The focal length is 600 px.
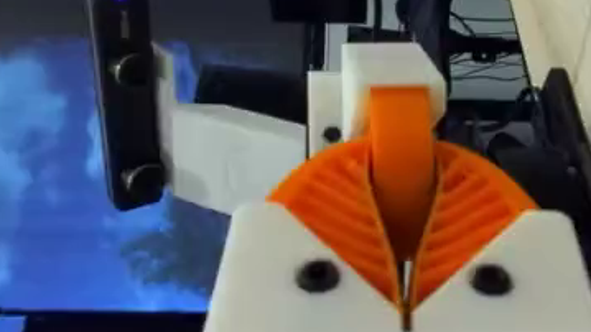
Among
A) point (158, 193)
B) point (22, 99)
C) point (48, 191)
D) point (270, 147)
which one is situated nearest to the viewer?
point (270, 147)

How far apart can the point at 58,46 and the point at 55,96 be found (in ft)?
0.88

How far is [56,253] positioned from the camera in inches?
92.56

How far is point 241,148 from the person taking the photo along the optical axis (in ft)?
1.05

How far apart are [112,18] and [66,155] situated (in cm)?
234.3

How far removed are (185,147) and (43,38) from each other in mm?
2736

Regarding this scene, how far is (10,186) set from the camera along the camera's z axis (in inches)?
96.91

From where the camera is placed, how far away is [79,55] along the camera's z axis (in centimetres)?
277.1

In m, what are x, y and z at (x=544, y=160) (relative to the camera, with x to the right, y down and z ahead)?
(0.177, -0.003, 0.410)

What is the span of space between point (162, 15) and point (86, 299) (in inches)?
52.74

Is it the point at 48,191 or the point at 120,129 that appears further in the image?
the point at 48,191

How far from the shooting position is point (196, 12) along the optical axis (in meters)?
2.92

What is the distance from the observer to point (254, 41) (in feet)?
9.17

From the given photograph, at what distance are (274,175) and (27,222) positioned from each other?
7.543 feet

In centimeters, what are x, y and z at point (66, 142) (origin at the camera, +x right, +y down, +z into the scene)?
(-89.0, -10.2, 255.7)

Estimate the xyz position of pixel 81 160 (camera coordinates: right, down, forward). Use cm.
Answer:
(-82.1, -3.0, 252.0)

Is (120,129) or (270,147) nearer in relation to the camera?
(270,147)

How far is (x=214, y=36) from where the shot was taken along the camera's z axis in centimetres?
282.7

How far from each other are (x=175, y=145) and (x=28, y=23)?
9.217 feet

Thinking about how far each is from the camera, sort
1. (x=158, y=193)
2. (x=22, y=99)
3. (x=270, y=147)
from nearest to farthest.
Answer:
(x=270, y=147), (x=158, y=193), (x=22, y=99)

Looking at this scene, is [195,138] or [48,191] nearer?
[195,138]

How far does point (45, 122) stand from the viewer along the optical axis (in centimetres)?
259.6

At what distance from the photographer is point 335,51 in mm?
2717
